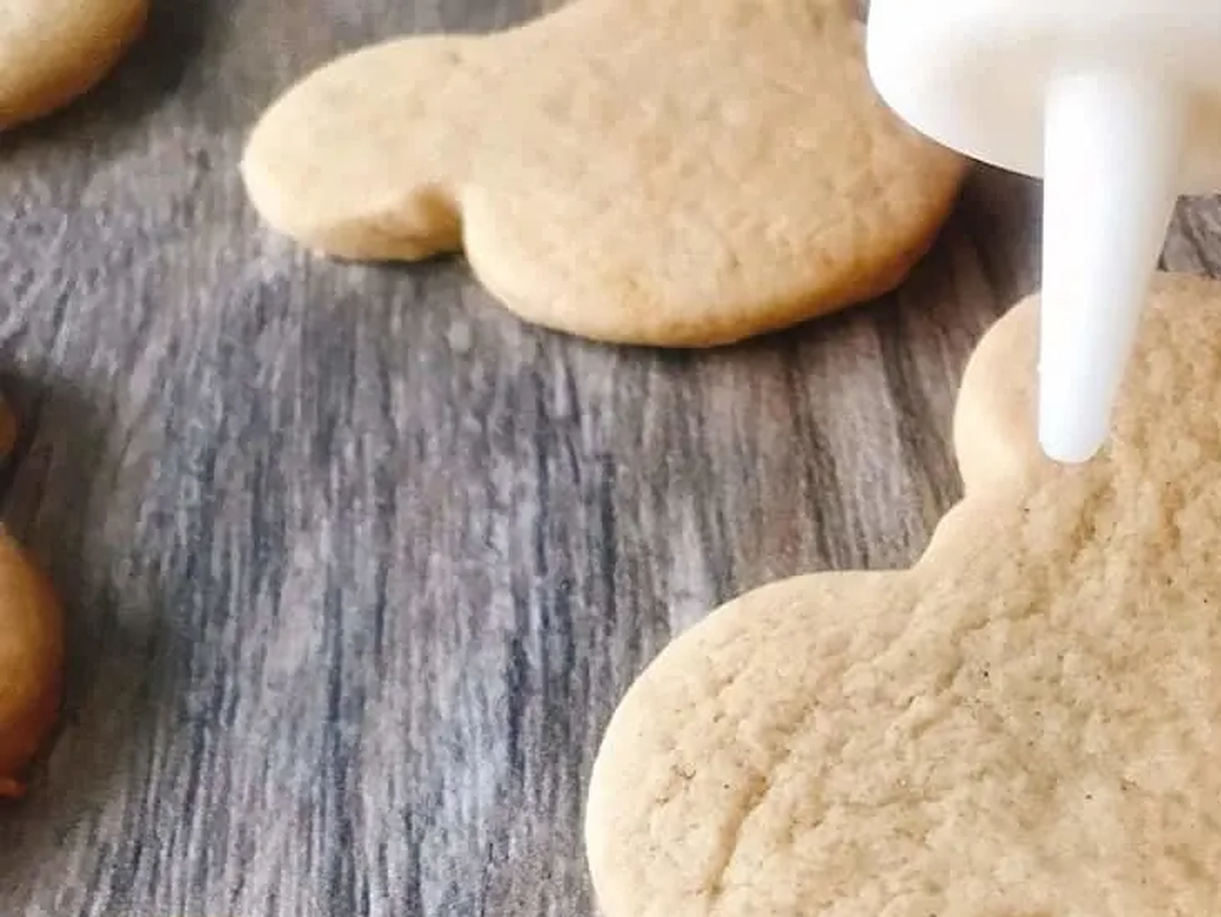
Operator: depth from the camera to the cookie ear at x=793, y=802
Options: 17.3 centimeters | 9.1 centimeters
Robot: 17.3 centimeters
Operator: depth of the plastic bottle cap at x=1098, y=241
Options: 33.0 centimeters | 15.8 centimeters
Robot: 15.8 centimeters
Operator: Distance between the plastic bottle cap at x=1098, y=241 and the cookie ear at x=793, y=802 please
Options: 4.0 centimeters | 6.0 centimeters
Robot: 4.0 centimeters
